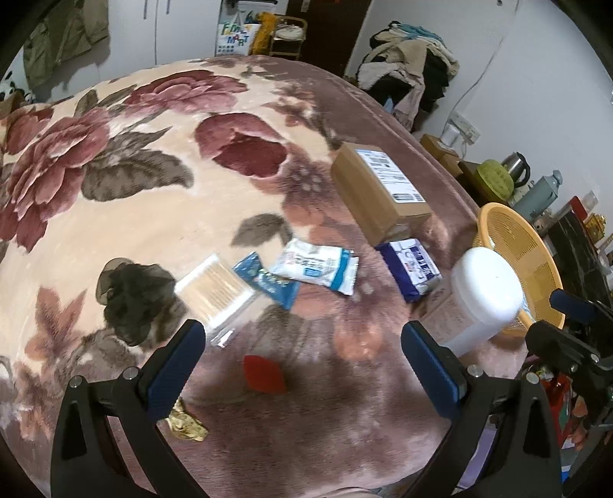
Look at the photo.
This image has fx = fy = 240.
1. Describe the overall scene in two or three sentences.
A bed or similar surface covered with a floral fabric has several small packs, wrappers and other items scattered on it. Dark gripper fingers with blue pads reach in from the bottom and right edges. Behind it is a cluttered room with white cabinets, a pile of clothes and various household items along the wall.
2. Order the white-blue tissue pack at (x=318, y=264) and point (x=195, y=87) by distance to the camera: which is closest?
The white-blue tissue pack at (x=318, y=264)
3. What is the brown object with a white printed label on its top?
A cardboard box
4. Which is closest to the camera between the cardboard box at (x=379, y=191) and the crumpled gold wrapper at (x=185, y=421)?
The crumpled gold wrapper
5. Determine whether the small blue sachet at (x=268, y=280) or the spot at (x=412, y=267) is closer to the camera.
The small blue sachet
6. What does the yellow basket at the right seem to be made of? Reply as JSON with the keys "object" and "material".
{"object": "yellow basket", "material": "plastic"}
